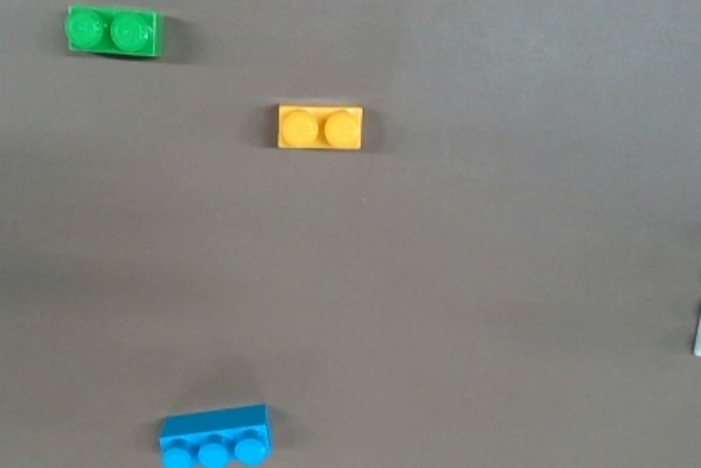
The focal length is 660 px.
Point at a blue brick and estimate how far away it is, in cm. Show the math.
Position in the image: (213, 439)
Endpoints: (160, 448), (270, 433)
Size in the image = √((270 - 160)² + (448 - 433)²) = 111 px
True size ≈ 9.8 cm
Depth = focal length × true size / size in the image = 660 × 9.8 / 111 = 58.3 cm
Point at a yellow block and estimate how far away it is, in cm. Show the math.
Position in the image: (307, 126)
Endpoints: (280, 125), (362, 129)
Size in the image = √((362 - 280)² + (129 - 125)²) = 82 px
True size ≈ 6.0 cm
Depth = focal length × true size / size in the image = 660 × 6.0 / 82 = 48.3 cm
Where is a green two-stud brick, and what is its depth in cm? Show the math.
Position in the image: (108, 31)
Endpoints: (65, 27), (161, 35)
Size in the image = √((161 - 65)² + (35 - 27)²) = 96 px
True size ≈ 6.8 cm
Depth = focal length × true size / size in the image = 660 × 6.8 / 96 = 46.8 cm
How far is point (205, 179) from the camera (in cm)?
54.4
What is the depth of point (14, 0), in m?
0.503
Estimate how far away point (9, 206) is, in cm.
55.1
